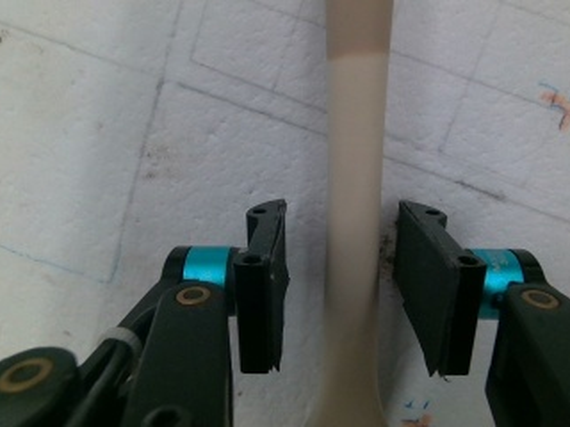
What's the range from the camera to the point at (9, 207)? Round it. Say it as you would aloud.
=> Five inches
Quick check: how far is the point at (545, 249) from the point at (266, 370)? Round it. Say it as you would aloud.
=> Three inches
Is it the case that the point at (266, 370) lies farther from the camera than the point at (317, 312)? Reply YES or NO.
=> NO
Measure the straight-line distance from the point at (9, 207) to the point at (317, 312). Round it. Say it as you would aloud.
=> Four inches
